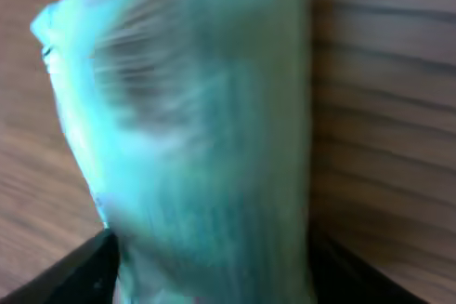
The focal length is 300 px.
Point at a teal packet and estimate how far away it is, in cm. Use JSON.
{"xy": [175, 52], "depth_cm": 7.6}
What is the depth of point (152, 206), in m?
0.085
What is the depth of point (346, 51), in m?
0.078
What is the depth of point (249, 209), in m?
0.081
